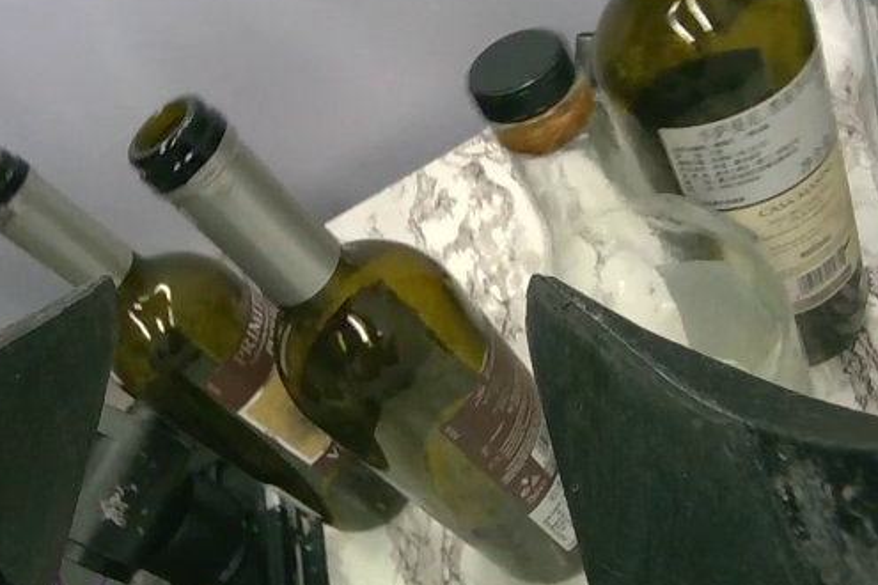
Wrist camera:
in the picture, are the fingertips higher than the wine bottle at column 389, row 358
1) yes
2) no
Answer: 1
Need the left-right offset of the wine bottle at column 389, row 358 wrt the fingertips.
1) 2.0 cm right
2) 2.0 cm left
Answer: 1
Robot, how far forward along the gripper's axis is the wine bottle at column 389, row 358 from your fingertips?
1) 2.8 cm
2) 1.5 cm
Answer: 1
